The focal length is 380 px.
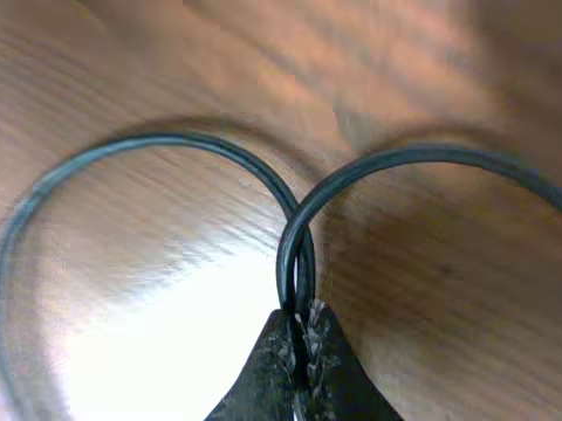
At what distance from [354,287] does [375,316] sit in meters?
0.011

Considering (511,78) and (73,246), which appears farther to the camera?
(73,246)

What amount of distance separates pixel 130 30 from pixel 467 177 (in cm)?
11.3

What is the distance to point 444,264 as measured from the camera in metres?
0.107

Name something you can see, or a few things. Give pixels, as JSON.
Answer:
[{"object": "thin black cable", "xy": [155, 143]}]

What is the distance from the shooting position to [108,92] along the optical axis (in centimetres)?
12.5

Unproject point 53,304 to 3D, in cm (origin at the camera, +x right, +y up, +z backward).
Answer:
(-7.8, -3.2, -13.1)

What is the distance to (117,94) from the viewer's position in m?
0.124

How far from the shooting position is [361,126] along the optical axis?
4.33 inches

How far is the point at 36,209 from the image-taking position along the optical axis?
5.15 inches

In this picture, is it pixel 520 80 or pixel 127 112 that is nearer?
pixel 520 80

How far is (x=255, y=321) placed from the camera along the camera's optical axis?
0.118 m

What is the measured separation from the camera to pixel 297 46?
0.113 m

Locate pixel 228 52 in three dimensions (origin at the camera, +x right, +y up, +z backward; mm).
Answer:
(-16, 49, -117)

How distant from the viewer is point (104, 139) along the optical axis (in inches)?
4.94

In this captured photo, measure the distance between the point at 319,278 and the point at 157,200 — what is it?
5.7 centimetres

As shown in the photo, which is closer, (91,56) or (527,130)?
(527,130)

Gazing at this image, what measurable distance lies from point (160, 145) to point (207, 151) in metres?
0.016
